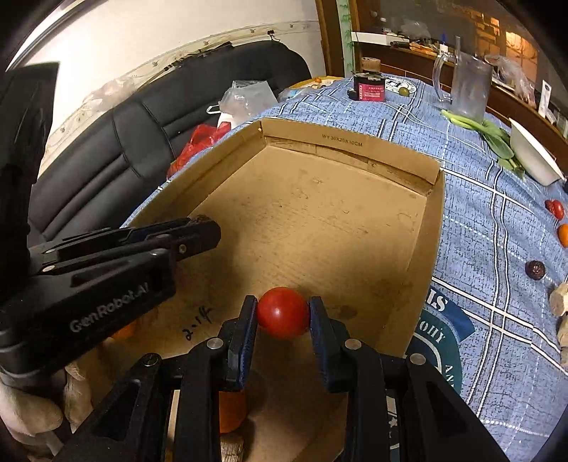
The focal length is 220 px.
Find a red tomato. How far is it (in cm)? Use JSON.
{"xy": [283, 311], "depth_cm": 10.1}
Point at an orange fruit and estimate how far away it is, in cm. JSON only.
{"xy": [231, 403], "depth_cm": 8.5}
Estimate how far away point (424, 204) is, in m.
0.162
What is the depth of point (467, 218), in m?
0.146
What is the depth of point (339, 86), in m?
0.347
